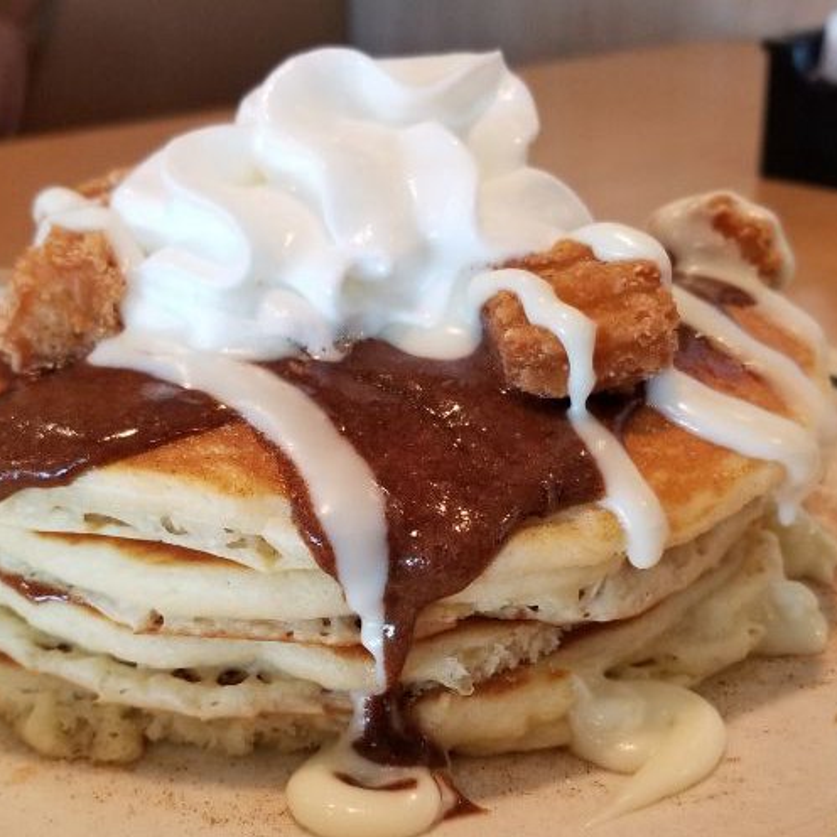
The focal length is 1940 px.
required jaw opening for the fried dough chunk at x=601, y=301 (mm)	27
